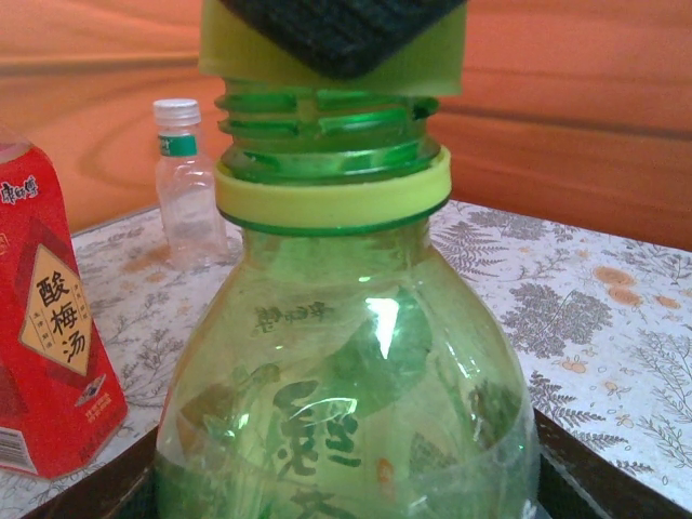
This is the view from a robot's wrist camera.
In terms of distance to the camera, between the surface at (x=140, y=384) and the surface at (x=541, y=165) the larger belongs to the surface at (x=541, y=165).
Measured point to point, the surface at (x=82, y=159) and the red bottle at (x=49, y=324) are 42 cm apart.
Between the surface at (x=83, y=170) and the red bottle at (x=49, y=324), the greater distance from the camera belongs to the surface at (x=83, y=170).
